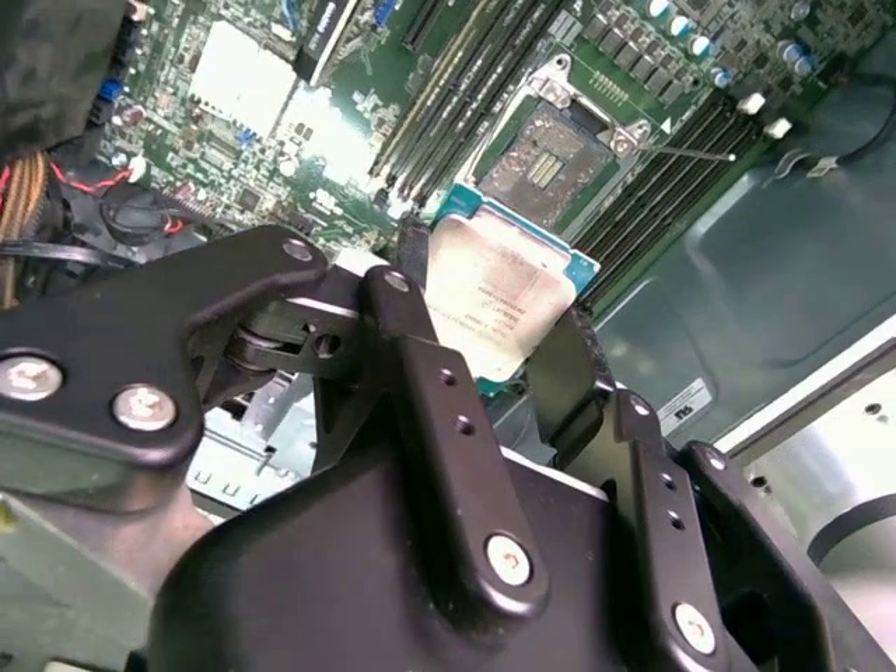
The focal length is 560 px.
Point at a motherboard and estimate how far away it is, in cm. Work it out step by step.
Pixel: (322, 118)
Opposite edges: (102, 142), (774, 142)
Span in the image = 774 - 102 = 672 px
True span: about 37.1 cm
Distance from the camera = focal length * true span / span in the image = 560 * 37.1 / 672 = 30.9 cm
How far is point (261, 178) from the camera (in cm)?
32.1
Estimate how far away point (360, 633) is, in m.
0.057
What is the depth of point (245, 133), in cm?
30.5
